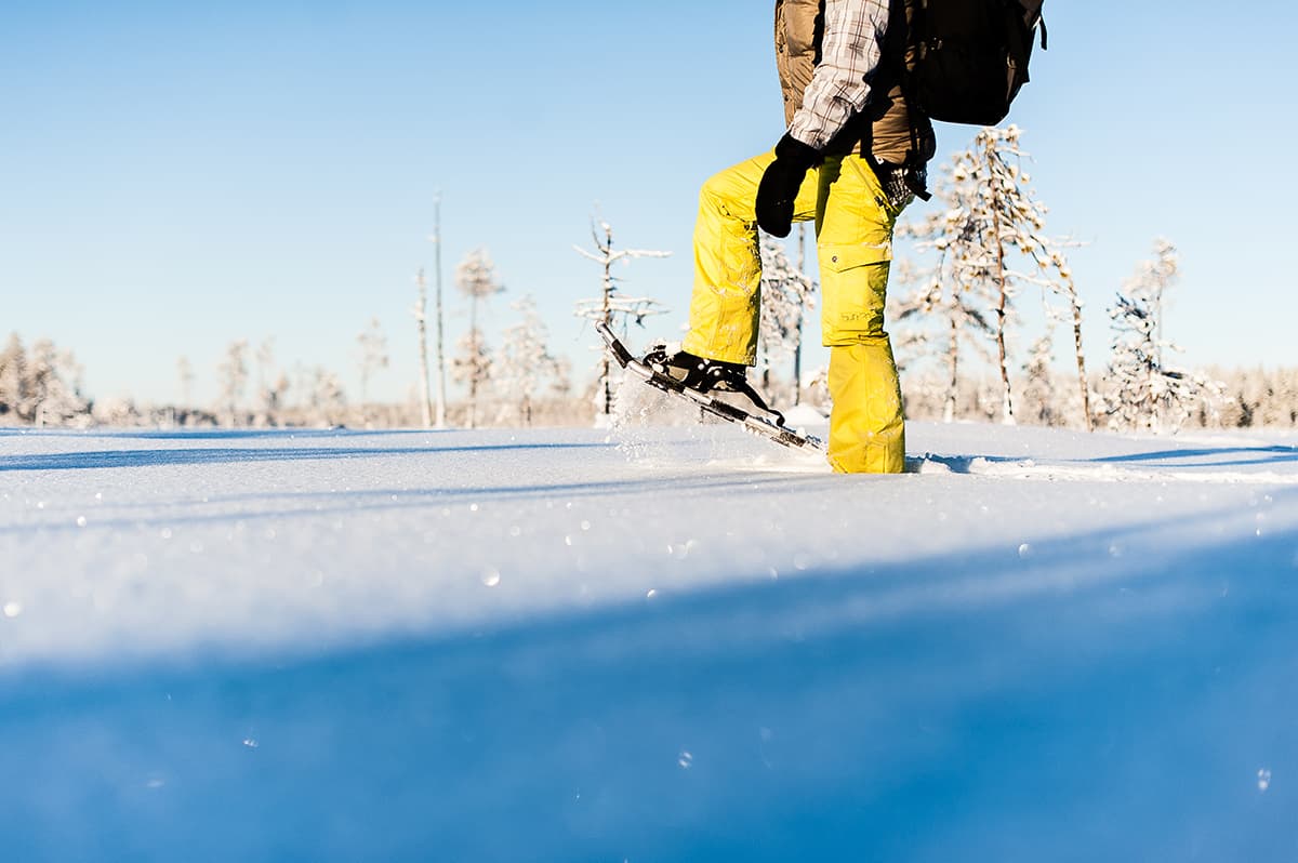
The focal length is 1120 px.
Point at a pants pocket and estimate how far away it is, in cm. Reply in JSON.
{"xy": [852, 291], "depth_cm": 233.3}
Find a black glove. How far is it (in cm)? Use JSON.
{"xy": [783, 184], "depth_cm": 228.8}
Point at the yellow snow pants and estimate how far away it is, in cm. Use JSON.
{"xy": [842, 294], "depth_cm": 234.0}
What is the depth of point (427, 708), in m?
0.900
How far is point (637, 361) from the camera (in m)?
2.466
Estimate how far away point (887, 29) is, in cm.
227.1
